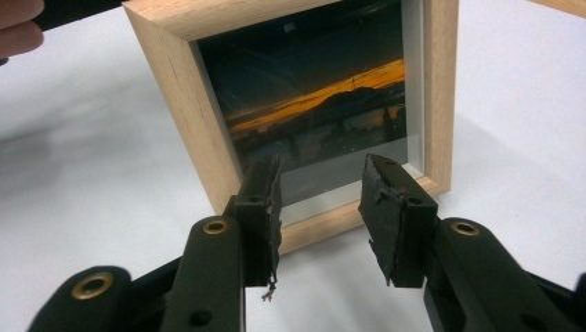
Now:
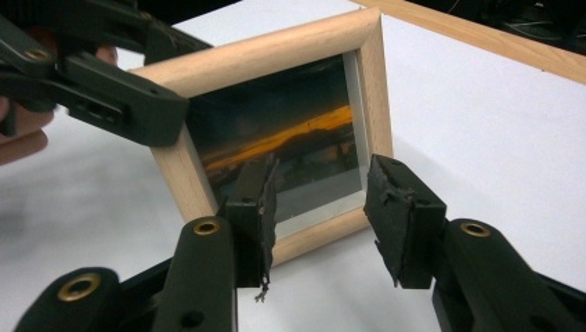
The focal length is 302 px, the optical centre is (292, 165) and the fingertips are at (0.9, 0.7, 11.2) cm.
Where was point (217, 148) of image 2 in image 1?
[244, 106]
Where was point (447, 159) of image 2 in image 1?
[511, 133]
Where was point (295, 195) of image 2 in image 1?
[331, 167]
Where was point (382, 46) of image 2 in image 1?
out of view
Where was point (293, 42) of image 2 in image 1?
out of view
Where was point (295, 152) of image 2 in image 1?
[334, 115]
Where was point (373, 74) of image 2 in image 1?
[444, 12]
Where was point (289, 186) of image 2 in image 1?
[325, 155]
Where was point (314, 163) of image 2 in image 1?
[356, 129]
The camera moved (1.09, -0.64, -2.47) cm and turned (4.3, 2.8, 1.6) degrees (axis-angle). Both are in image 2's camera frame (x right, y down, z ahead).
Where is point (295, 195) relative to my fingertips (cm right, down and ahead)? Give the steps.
In image 1: (331, 167)
Lens distortion: small
Without the rotation = (331, 167) rotated by (-4.3, -2.8, -1.6) degrees = (317, 189)
Parallax in x = 317 − 295 = 22 px
Pixels from centre = 317 − 292 = 25 px
Depth = (focal length × move right − pixels from centre × move ahead) / parallax = (302 × 1.09 − 25 × (-2.47)) / 22 = (329.18 − (-61.75)) / 22 = 390.93 / 22 = 17.8 cm
Right of the camera = (x − centre x) × depth / focal length = (295 − 292) × 17.8 / 302 = 0.2 cm
Down from the camera = (y − centre y) × depth / focal length = (195 − 165) × 17.8 / 302 = 1.8 cm
Offset = (right, down, depth) − fingertips = (0.2, 1.8, 17.8) − (0.9, 0.7, 11.2) = (-0.7, 1.1, 6.6) cm
Would closing now pinch that exact spot? no
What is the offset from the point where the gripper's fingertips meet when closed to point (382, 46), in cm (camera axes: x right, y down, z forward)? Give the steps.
In image 1: out of view, so can't triangulate
Estimated depth ≈ 14.6 cm
Right of the camera = (x − centre x) × depth / focal length = (382 − 292) × 14.6 / 302 = 4.4 cm
Down from the camera = (y − centre y) × depth / focal length = (46 − 165) × 14.6 / 302 = -5.8 cm
Offset = (right, down, depth) − fingertips = (4.4, -5.8, 14.6) − (0.9, 0.7, 11.2) = (3.5, -6.5, 3.4) cm
Would closing now pinch that exact spot? no
